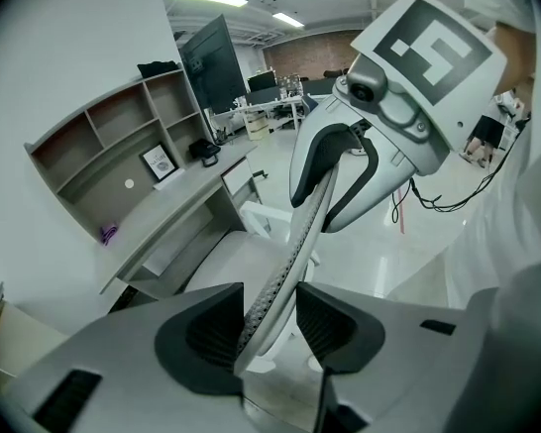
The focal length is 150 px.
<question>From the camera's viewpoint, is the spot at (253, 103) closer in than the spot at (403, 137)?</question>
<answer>no</answer>
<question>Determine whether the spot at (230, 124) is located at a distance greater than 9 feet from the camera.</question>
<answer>yes</answer>
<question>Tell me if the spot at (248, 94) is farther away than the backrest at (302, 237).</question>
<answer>yes</answer>
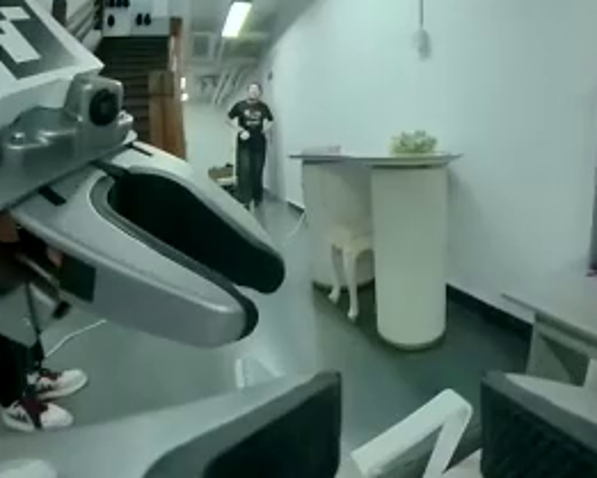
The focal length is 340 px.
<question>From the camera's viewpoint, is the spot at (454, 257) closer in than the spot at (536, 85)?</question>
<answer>no</answer>
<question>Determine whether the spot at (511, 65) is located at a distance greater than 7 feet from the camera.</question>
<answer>no</answer>
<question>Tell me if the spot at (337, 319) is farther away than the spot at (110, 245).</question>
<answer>yes</answer>
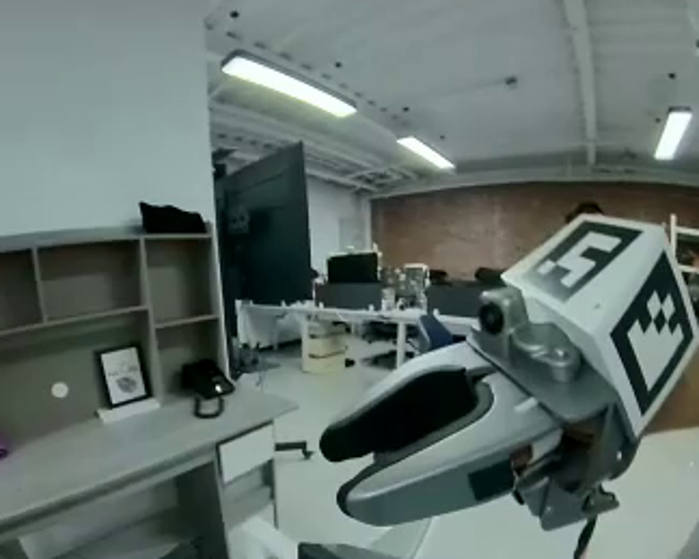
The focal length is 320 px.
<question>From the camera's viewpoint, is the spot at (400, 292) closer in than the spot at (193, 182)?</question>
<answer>no</answer>
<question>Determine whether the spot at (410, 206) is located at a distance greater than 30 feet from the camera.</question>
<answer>no</answer>
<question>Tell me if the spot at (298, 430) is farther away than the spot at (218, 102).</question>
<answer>no</answer>
